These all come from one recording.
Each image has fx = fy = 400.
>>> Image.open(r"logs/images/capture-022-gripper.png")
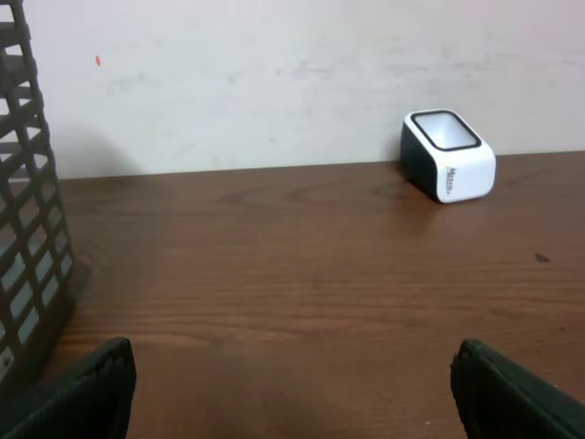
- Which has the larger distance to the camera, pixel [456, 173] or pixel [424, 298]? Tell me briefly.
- Pixel [456, 173], I'd say.
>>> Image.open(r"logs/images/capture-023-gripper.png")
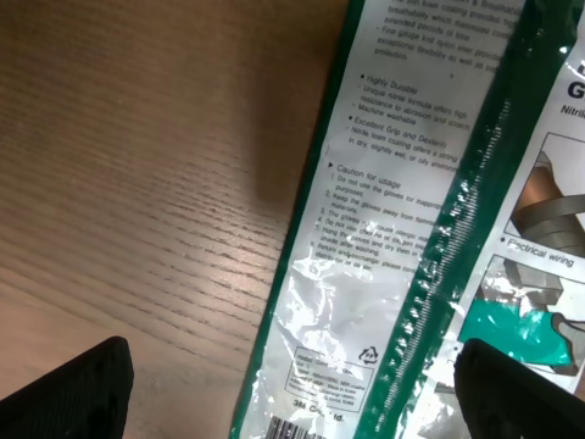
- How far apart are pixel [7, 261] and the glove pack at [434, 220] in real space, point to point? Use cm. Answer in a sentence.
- My estimate is 19.1 centimetres.
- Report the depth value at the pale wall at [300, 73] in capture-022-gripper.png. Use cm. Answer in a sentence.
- The camera is 54.9 centimetres from the pale wall at [300, 73] in capture-022-gripper.png.
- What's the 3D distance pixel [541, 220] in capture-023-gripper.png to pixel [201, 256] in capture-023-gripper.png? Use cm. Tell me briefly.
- Estimated: 13.5 centimetres.
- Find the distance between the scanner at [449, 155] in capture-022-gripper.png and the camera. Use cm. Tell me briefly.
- Estimated at 47.6 centimetres.
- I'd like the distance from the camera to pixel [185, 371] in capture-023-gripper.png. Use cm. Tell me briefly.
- About 18.8 centimetres.
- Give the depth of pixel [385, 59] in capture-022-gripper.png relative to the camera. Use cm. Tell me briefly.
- Estimated at 54.8 centimetres.
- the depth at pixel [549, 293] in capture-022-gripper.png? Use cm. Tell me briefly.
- 35.5 centimetres from the camera.
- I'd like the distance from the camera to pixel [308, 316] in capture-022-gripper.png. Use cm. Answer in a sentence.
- That's 33.9 centimetres.
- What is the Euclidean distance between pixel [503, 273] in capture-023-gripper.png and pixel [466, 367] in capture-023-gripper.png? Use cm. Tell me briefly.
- Straight line: 7.4 centimetres.
